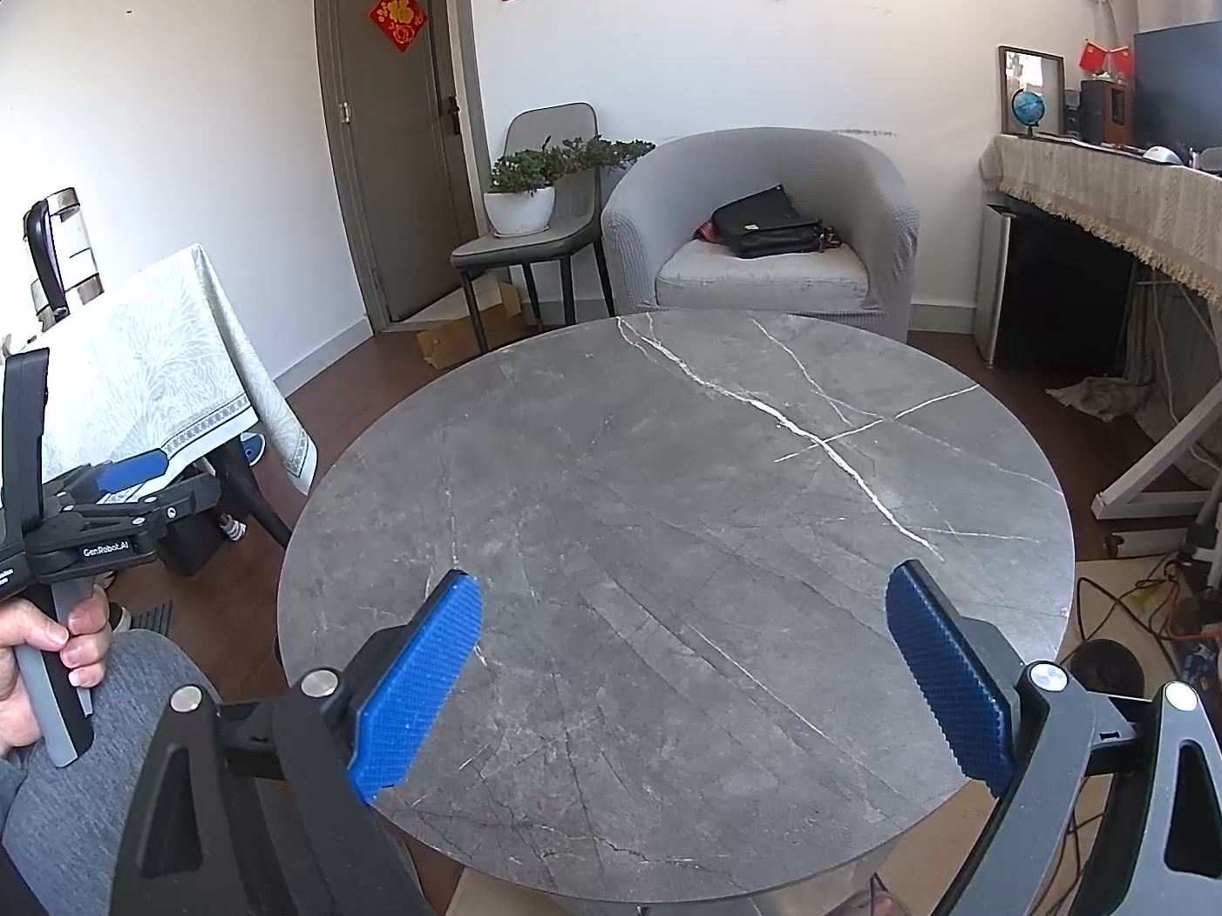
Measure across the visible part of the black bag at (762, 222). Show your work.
Actual span: about 24.3 cm
Edge pixels: (713, 227), (804, 218)
Span in pixels = sqrt((804 - 713)^2 + (227 - 218)^2) = 91 px
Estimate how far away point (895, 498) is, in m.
0.265
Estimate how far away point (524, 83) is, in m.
1.549
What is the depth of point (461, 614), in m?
0.101
